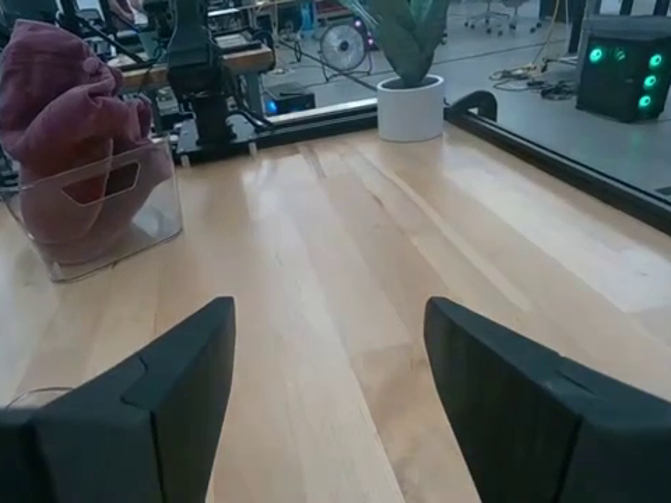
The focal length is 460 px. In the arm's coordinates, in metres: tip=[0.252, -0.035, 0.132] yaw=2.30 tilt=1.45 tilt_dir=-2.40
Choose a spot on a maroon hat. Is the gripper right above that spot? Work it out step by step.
Maroon hat: pixel (69, 113)
Where the gripper would land: below the picture
Offset right in the picture ~ -0.196 m
Offset up in the picture ~ 0.323 m
Picture right, in the arm's axes = (cos(yaw), sin(yaw)) = (cos(2.30), sin(2.30)) = (-0.666, 0.746)
Picture up, in the arm's axes = (-sin(yaw), cos(yaw)) = (-0.746, -0.666)
Move = offset right * picture right + offset up * picture up = -0.196 * (-0.666, 0.746) + 0.323 * (-0.746, -0.666) = (-0.110, -0.361) m
Target = tip + move = (0.252, -0.035) + (-0.110, -0.361) = (0.142, -0.396) m
Distance to move = sqrt((-0.110)**2 + (-0.361)**2) = 0.377 m
Lined up (within 0.02 m)? 0.377 >= 0.02, so no
